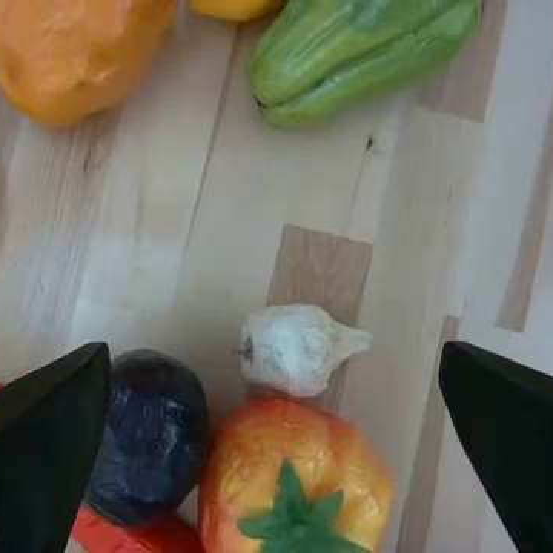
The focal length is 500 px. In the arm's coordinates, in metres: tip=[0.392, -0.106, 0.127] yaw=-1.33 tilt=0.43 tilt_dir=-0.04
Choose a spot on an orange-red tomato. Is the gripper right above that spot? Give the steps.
Orange-red tomato: pixel (295, 490)
Where the gripper would land: (218, 339)
Error right in the image ≈ 0.021 m
Error up in the image ≈ -0.052 m
Image right, in the arm's axes = (cos(yaw), sin(yaw)) = (cos(-1.33), sin(-1.33)) = (0.238, -0.971)
Image up, in the arm's axes = (-sin(yaw), cos(yaw)) = (0.971, 0.238)
Move = error right × image right + error up × image up = 0.021 × (0.238, -0.971) + (-0.052) × (0.971, 0.238) = (-0.045, -0.033) m
Goal = tip + move = (0.392, -0.106) + (-0.045, -0.033) = (0.347, -0.139) m
Length of the move = √((-0.045)² + (-0.033)²) = 0.056 m
Lined up (within 0.02 m)? 0.056 ≥ 0.02, so no
